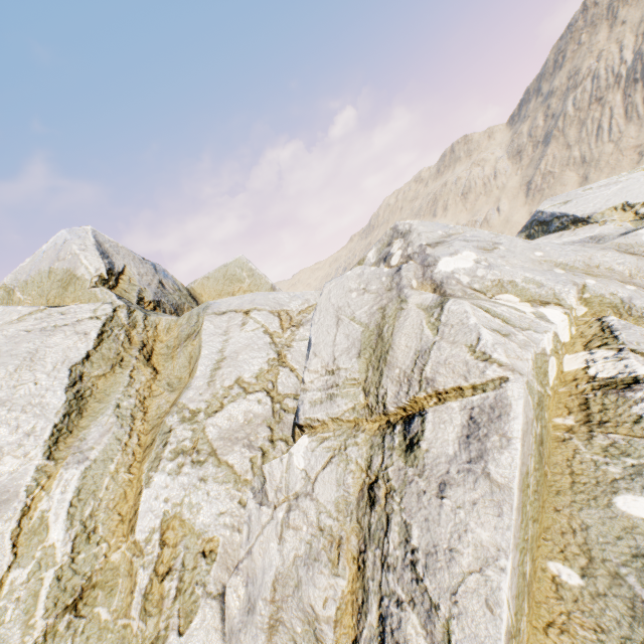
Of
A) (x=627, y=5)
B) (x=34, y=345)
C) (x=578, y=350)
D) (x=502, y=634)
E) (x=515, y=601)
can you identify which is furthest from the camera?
(x=627, y=5)

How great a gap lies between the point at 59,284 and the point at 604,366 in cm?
1225

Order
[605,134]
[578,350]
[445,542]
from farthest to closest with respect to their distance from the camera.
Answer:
[605,134] > [578,350] > [445,542]

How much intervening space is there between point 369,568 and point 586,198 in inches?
694

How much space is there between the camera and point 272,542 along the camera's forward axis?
4754 mm

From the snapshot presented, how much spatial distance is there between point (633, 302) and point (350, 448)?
14.0 ft

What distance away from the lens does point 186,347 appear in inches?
336

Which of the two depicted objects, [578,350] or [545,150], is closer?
[578,350]

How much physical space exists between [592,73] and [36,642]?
8462cm

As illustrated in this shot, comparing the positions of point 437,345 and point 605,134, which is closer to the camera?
point 437,345

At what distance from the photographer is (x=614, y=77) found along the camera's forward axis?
163ft

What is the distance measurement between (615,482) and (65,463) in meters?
8.09

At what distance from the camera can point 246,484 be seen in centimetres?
620

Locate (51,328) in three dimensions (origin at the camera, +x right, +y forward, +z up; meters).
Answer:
(-6.46, 7.70, -0.16)

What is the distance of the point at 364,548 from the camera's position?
4.09m

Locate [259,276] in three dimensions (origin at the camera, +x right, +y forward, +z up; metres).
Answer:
(-2.85, 14.59, 2.08)

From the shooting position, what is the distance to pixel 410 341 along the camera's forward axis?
4.83 m

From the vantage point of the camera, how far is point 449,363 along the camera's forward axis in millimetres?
4086

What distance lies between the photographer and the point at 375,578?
3742 mm

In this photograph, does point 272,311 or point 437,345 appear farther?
point 272,311

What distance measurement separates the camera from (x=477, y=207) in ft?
229

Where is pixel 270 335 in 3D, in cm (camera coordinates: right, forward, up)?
(-136, 845, -36)

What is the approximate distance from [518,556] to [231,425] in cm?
547
